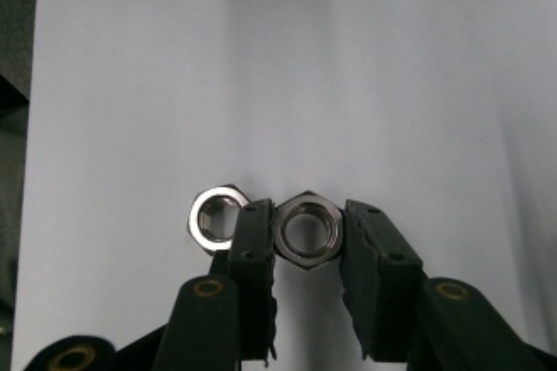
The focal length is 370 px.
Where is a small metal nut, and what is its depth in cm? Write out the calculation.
Position in the image: (308, 204)
Opposite edges: (308, 193), (308, 268)
Size in pixels = 268 − 193 = 75 px
Physical size ≈ 1.9 cm
Distance from the camera = focal length × physical size / size in pixels = 370 × 1.9 / 75 = 9.4 cm
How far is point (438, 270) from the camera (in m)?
0.113
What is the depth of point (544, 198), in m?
0.114
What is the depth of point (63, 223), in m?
0.135
